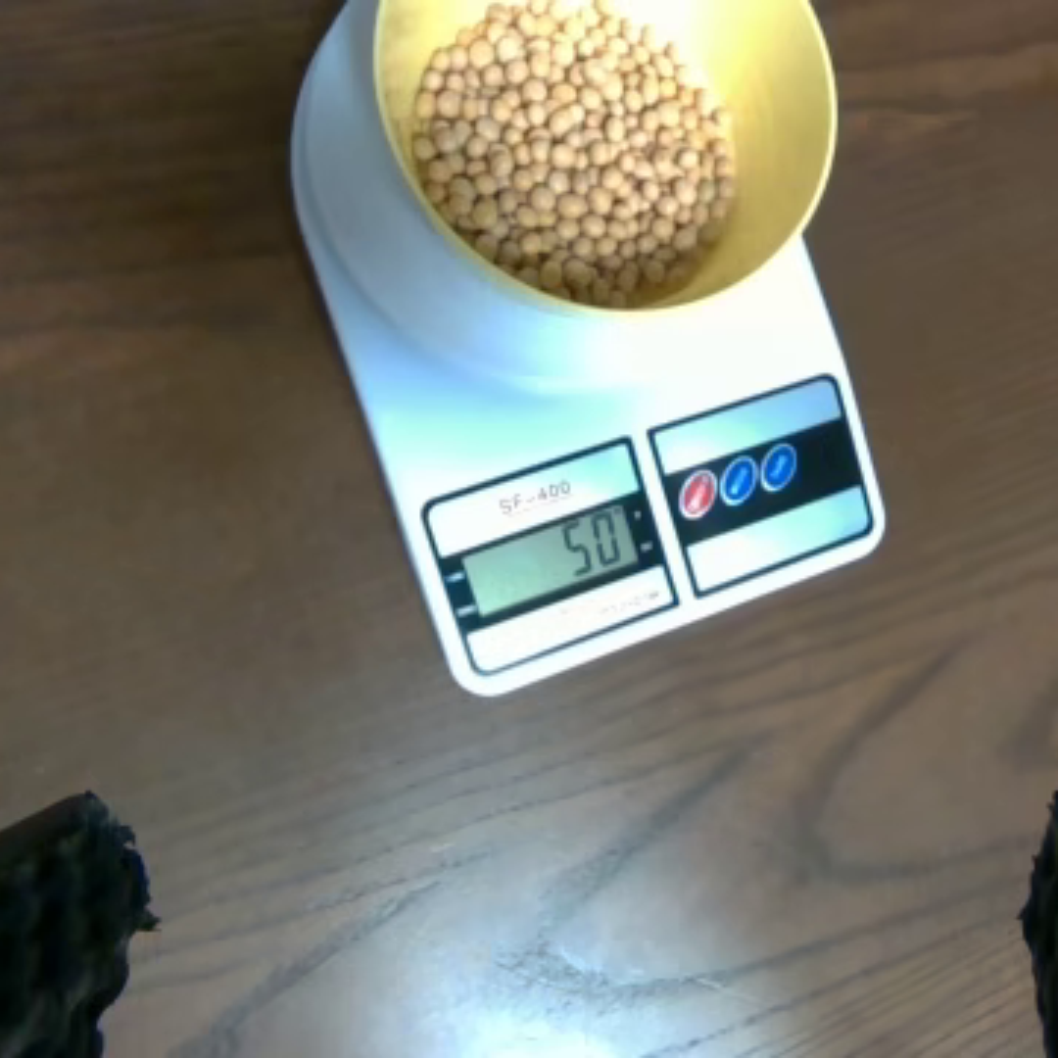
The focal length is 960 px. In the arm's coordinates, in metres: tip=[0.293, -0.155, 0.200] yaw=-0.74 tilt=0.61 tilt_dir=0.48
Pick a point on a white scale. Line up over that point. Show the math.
White scale: pixel (633, 489)
Where the gripper would land: (429, 711)
Gap right in the picture ≈ 0.058 m
Gap up in the picture ≈ 0.069 m
Picture right, in the arm's axes = (cos(yaw), sin(yaw)) = (cos(-0.74), sin(-0.74)) = (0.738, -0.674)
Picture up, in the arm's axes = (-sin(yaw), cos(yaw)) = (0.674, 0.738)
Move = gap right * picture right + gap up * picture up = 0.058 * (0.738, -0.674) + 0.069 * (0.674, 0.738) = (0.089, 0.012) m
New position = tip + move = (0.293, -0.155) + (0.089, 0.012) = (0.382, -0.143) m
Distance to move = sqrt(0.089^2 + 0.012^2) = 0.090 m
Lined up before the move (within 0.02 m)? 0.090 >= 0.02, so no
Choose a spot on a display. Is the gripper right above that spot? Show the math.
Display: pixel (580, 548)
Where the gripper would land: (429, 711)
Gap right in the picture ≈ 0.043 m
Gap up in the picture ≈ 0.051 m
Picture right, in the arm's axes = (cos(yaw), sin(yaw)) = (cos(-0.74), sin(-0.74)) = (0.738, -0.674)
Picture up, in the arm's axes = (-sin(yaw), cos(yaw)) = (0.674, 0.738)
Move = gap right * picture right + gap up * picture up = 0.043 * (0.738, -0.674) + 0.051 * (0.674, 0.738) = (0.066, 0.009) m
New position = tip + move = (0.293, -0.155) + (0.066, 0.009) = (0.359, -0.146) m
Distance to move = sqrt(0.066^2 + 0.009^2) = 0.067 m
Lined up (within 0.02 m)? 0.067 >= 0.02, so no
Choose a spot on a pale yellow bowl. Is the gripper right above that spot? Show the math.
Pale yellow bowl: pixel (756, 83)
Where the gripper would land: (429, 711)
Gap right in the picture ≈ 0.082 m
Gap up in the picture ≈ 0.180 m
Picture right, in the arm's axes = (cos(yaw), sin(yaw)) = (cos(-0.74), sin(-0.74)) = (0.738, -0.674)
Picture up, in the arm's axes = (-sin(yaw), cos(yaw)) = (0.674, 0.738)
Move = gap right * picture right + gap up * picture up = 0.082 * (0.738, -0.674) + 0.180 * (0.674, 0.738) = (0.182, 0.078) m
New position = tip + move = (0.293, -0.155) + (0.182, 0.078) = (0.475, -0.077) m
Distance to move = sqrt(0.182^2 + 0.078^2) = 0.198 m
Lined up (within 0.02 m)? 0.198 >= 0.02, so no
